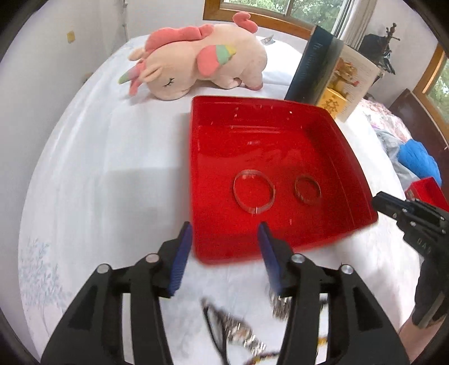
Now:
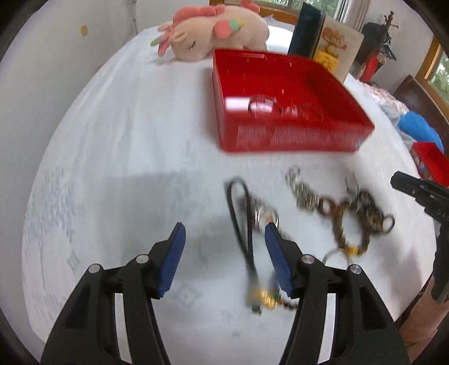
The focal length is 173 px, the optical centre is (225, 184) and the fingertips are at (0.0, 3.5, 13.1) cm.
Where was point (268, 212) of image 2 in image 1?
[243, 328]
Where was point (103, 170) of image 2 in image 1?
[81, 257]
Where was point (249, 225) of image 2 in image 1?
[224, 333]
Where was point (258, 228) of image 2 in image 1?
[232, 340]
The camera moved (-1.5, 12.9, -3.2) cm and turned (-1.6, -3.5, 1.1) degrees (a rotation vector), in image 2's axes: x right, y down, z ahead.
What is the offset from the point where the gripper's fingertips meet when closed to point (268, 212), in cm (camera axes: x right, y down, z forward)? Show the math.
Same point in image 1: (243, 328)
Lens distortion: too large to triangulate
Depth ≈ 17.7 cm
Right of the camera ≈ 4.6 cm
Down from the camera ≈ 2.9 cm
From the fingertips = (right, down, depth) − fingertips = (4.6, 2.9, 17.7) − (0.0, 3.5, 13.1) = (4.6, -0.6, 4.6) cm
Is that point where the fingertips would close? no
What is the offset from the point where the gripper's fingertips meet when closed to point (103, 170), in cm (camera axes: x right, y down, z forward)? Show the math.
Same point in image 1: (81, 257)
Lens distortion: too large to triangulate
Depth ≈ 20.6 cm
Right of the camera ≈ -17.6 cm
Down from the camera ≈ -2.1 cm
From the fingertips = (right, down, depth) − fingertips = (-17.6, -2.1, 20.6) − (0.0, 3.5, 13.1) = (-17.6, -5.6, 7.5) cm
Is that point where the fingertips would close? no
